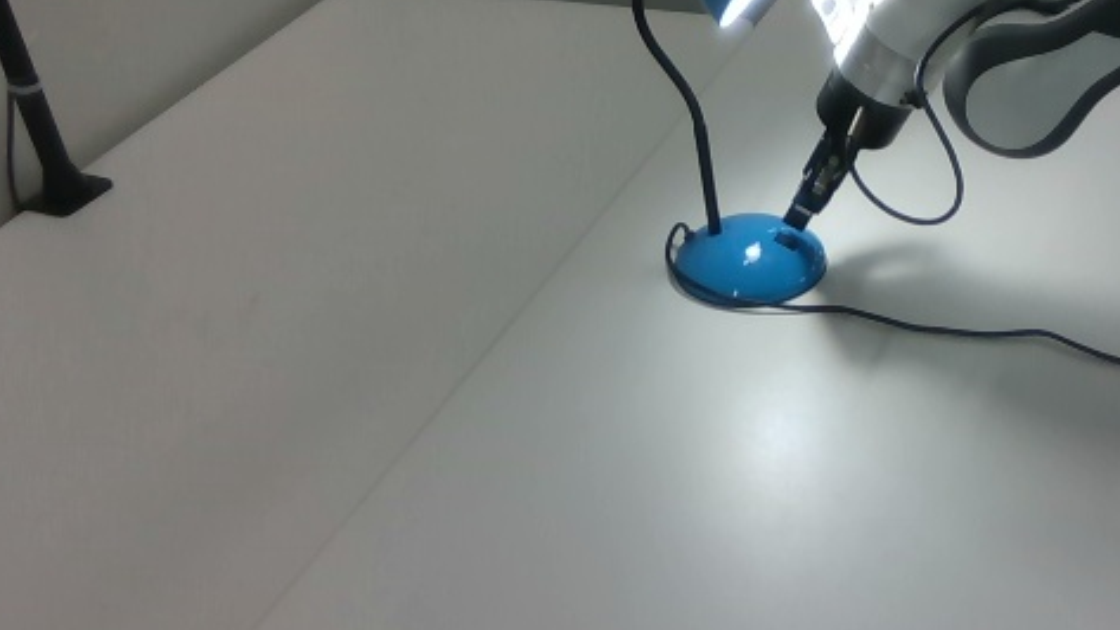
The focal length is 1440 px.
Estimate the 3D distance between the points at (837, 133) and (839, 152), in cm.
1.7
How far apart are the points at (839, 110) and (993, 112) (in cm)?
18.5
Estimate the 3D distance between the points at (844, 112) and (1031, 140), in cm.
19.3
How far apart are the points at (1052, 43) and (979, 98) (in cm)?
6.2
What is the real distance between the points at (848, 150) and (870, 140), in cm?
2.0
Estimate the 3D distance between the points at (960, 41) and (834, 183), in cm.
18.0
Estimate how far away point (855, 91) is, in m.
1.157
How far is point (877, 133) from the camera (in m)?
1.172
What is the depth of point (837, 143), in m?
1.183
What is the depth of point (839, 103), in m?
1.163
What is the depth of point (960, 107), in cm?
103.1
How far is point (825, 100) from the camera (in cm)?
117.7
